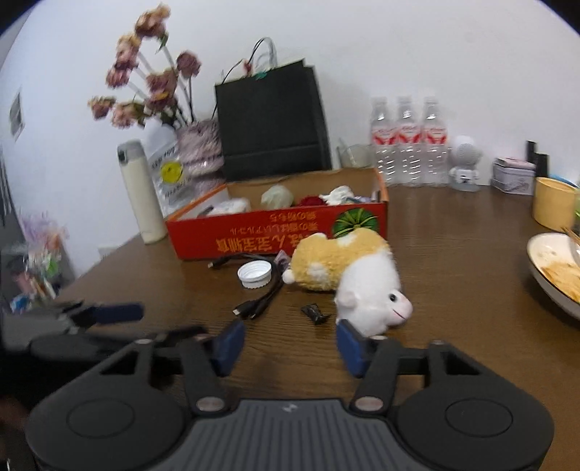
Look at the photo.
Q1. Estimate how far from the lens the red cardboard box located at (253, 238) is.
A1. 360 millimetres

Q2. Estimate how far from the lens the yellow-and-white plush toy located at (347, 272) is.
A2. 235 millimetres

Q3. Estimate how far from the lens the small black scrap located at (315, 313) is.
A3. 244 millimetres

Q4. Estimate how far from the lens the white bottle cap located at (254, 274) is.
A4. 311 millimetres

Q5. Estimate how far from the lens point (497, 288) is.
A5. 226 millimetres

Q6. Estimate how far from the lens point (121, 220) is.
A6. 1011 millimetres

